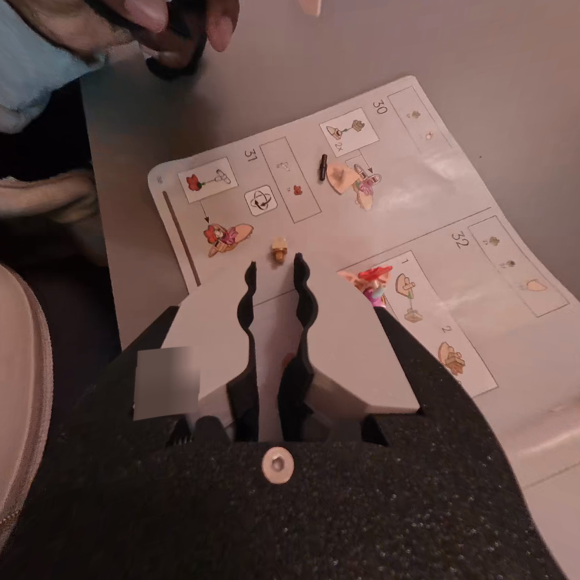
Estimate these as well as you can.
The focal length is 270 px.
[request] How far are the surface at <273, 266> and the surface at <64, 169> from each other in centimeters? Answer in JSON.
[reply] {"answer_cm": 23}
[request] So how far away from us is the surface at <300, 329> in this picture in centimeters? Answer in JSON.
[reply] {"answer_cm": 14}
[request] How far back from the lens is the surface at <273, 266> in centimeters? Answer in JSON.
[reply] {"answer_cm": 15}
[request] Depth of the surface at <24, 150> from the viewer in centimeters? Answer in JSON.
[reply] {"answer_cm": 21}
